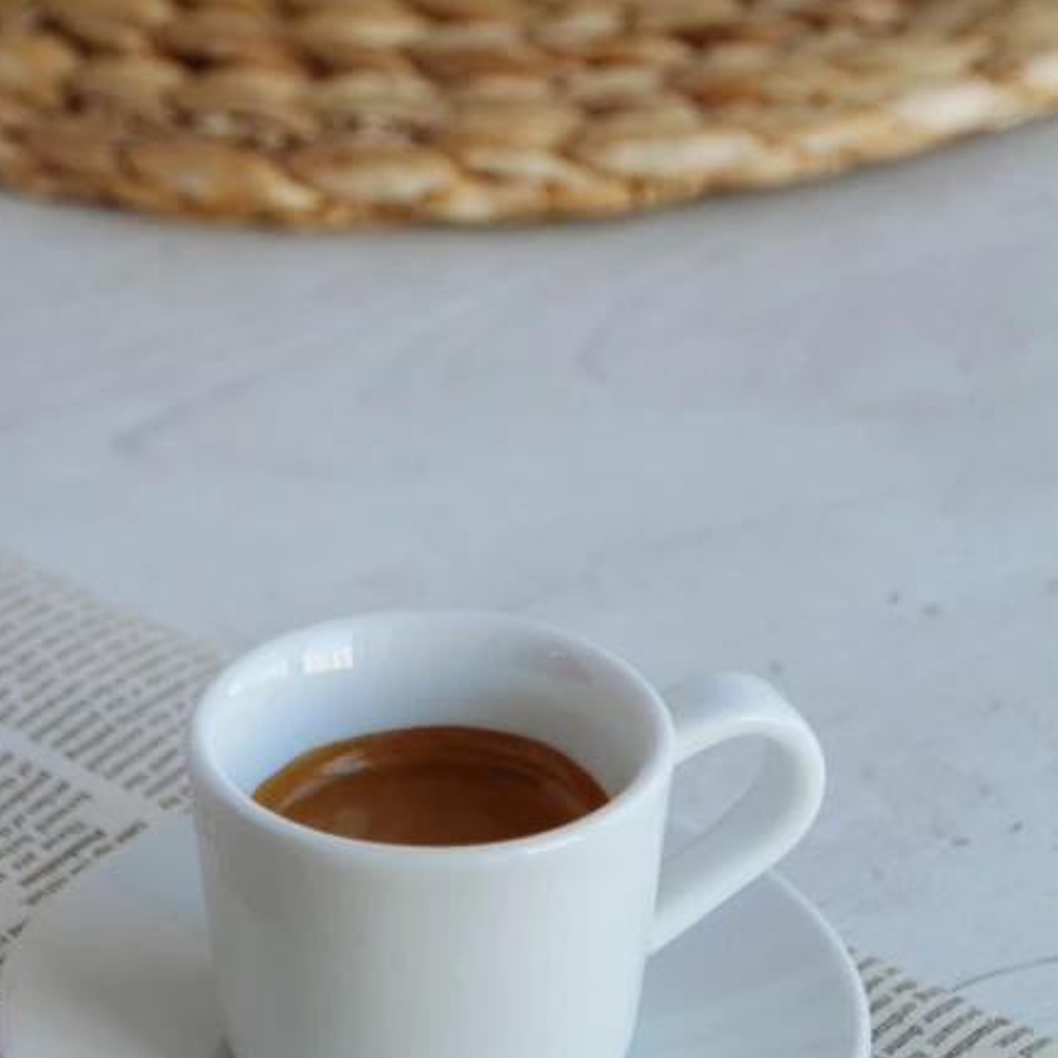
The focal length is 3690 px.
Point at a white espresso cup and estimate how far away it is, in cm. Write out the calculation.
Pixel: (465, 930)
Opposite edges: (232, 1047), (752, 677)
Apparent size = sqrt((752 - 232)**2 + (1047 - 677)**2) = 638 px
Actual size ~ 8.2 cm
Distance = focal length * actual size / apparent size = 3690 * 8.2 / 638 = 47.4 cm
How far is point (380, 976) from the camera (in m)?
0.469
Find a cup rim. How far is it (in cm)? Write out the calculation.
Pixel: (404, 852)
Opposite edges: (186, 760), (672, 750)
Apparent size = sqrt((672 - 186)**2 + (760 - 750)**2) = 486 px
Actual size ~ 6.2 cm
Distance = focal length * actual size / apparent size = 3690 * 6.2 / 486 = 47.1 cm
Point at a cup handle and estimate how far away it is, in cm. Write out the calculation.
Pixel: (752, 811)
Opposite edges: (653, 952), (764, 682)
Apparent size = sqrt((764 - 653)**2 + (952 - 682)**2) = 292 px
Actual size ~ 3.9 cm
Distance = focal length * actual size / apparent size = 3690 * 3.9 / 292 = 49.3 cm
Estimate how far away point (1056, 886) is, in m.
0.571
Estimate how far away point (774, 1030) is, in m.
0.489
